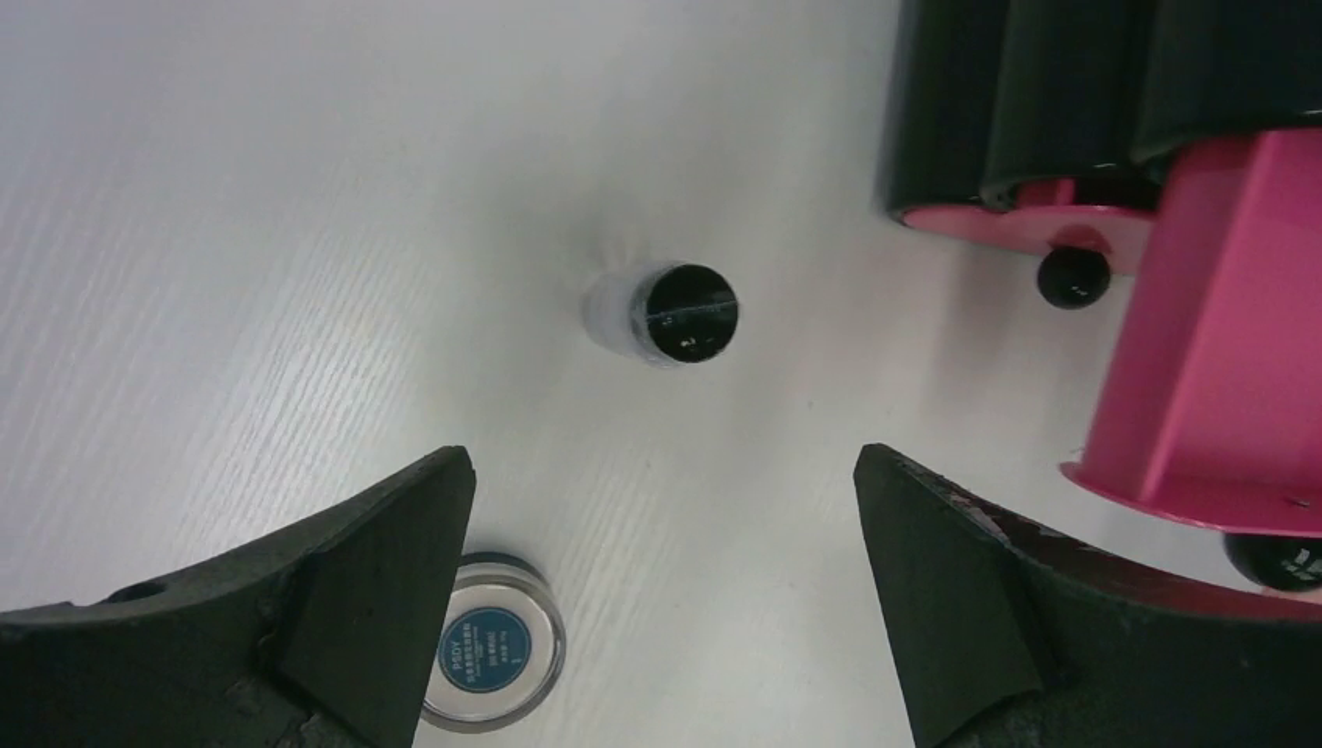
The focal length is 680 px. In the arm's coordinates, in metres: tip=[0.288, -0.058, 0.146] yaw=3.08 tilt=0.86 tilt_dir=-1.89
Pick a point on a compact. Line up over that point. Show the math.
Compact: pixel (498, 661)
Going straight down, the gripper lands at: (570, 402)
Offset right in the picture ≈ -0.032 m
Offset up in the picture ≈ -0.098 m
Picture right, in the arm's axes = (cos(yaw), sin(yaw)) = (cos(3.08), sin(3.08)) = (-0.998, 0.062)
Picture up, in the arm's axes = (-sin(yaw), cos(yaw)) = (-0.062, -0.998)
Move = offset right × picture right + offset up × picture up = -0.032 × (-0.998, 0.062) + (-0.098) × (-0.062, -0.998) = (0.038, 0.096) m
New position = tip + move = (0.288, -0.058) + (0.038, 0.096) = (0.326, 0.038) m
Length of the move = √(0.038² + 0.096²) = 0.103 m
Lined up already (within 0.02 m)? 0.103 ≥ 0.02, so no
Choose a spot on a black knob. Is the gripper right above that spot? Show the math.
Black knob: pixel (1071, 271)
Going straight down, the gripper lands at: (570, 402)
Offset right in the picture ≈ 0.215 m
Offset up in the picture ≈ 0.054 m
Picture right, in the arm's axes = (cos(yaw), sin(yaw)) = (cos(3.08), sin(3.08)) = (-0.998, 0.062)
Picture up, in the arm's axes = (-sin(yaw), cos(yaw)) = (-0.062, -0.998)
Move = offset right × picture right + offset up × picture up = 0.215 × (-0.998, 0.062) + 0.054 × (-0.062, -0.998) = (-0.218, -0.041) m
New position = tip + move = (0.288, -0.058) + (-0.218, -0.041) = (0.070, -0.099) m
Length of the move = √((-0.218)² + (-0.041)²) = 0.222 m
Lined up (within 0.02 m)? 0.222 ≥ 0.02, so no
